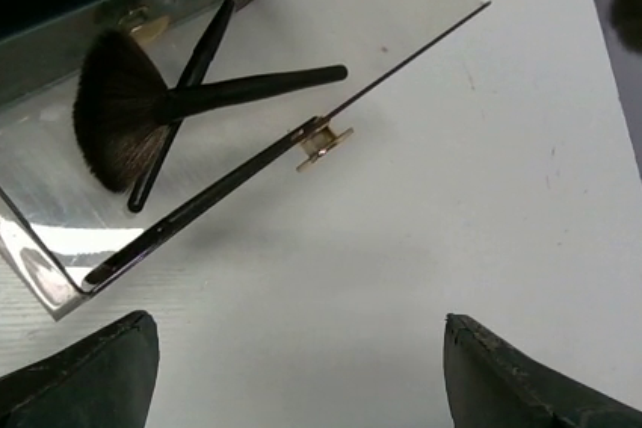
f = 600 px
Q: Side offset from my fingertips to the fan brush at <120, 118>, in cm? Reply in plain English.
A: 9.0 cm left, approximately.
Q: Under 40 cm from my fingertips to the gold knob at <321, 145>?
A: Yes
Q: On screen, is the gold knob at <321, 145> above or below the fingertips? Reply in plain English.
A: In the shot, the gold knob at <321, 145> is above the fingertips.
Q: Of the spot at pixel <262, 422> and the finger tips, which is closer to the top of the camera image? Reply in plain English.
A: The finger tips are nearer the top of the camera image than the spot at pixel <262, 422>.
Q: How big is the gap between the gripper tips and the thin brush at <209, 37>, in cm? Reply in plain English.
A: About 24.1 cm.
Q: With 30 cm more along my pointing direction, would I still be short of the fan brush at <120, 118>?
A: No
